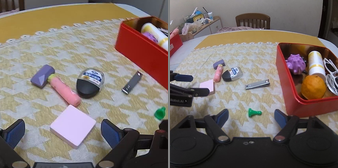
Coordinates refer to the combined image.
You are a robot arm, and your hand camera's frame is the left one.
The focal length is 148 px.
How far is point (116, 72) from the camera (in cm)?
25.1
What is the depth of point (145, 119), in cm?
18.7
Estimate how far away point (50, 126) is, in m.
0.168
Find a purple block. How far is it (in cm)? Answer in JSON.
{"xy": [43, 77], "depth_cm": 21.9}
